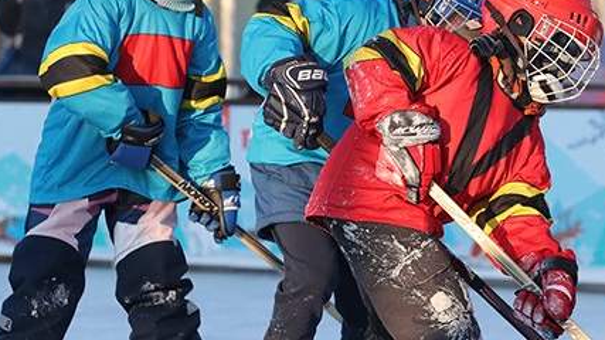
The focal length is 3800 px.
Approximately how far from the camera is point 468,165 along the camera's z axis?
320 inches

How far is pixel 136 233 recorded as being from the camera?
31.6 feet

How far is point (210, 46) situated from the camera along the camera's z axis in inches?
386

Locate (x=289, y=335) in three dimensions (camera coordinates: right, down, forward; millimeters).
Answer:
(-30, 390, 8979)

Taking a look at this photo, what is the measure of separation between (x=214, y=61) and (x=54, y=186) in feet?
1.97

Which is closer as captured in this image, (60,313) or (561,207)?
(60,313)

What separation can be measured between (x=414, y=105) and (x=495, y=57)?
0.28 m

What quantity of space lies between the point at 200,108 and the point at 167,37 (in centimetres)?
32

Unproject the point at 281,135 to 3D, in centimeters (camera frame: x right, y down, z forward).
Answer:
(-5, -8, 926)

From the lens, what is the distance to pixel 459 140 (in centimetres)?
807

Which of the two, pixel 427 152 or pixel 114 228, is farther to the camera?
pixel 114 228

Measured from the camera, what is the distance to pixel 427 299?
7986 mm

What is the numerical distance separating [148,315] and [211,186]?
1.30 ft

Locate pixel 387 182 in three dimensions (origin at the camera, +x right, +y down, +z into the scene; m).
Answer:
(0.18, 0.03, 8.05)

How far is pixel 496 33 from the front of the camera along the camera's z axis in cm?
808

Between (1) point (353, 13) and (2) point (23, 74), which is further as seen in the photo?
(2) point (23, 74)

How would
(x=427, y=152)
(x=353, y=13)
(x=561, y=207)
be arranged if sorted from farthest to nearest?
(x=561, y=207)
(x=353, y=13)
(x=427, y=152)

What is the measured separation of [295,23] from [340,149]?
977 millimetres

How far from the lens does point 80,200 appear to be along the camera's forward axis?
9546 mm

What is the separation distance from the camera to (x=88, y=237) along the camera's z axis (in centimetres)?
971

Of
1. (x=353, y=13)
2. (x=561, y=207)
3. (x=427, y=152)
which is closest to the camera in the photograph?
(x=427, y=152)

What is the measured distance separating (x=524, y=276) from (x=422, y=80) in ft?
1.58

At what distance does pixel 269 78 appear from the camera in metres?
8.81
